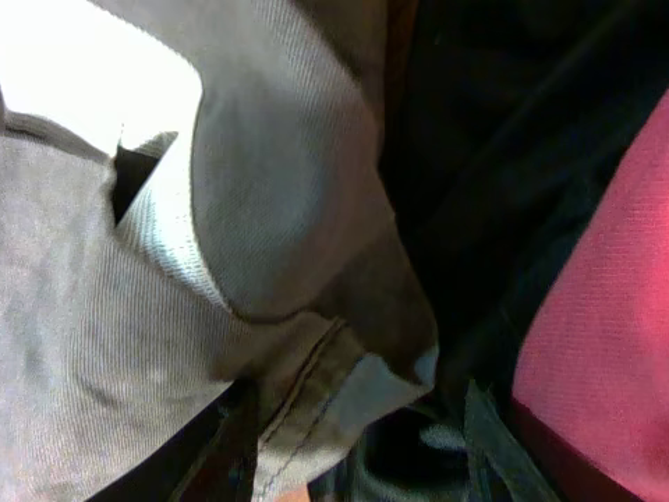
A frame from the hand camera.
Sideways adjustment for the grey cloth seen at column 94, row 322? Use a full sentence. Measured sideways from the fingers, the position of the grey cloth seen at column 94, row 322 is 4.9 centimetres left.
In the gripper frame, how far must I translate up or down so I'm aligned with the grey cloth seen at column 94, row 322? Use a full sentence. In the tool frame, the up-or-down offset from the tool line to the grey cloth seen at column 94, row 322 is 2.4 centimetres up.
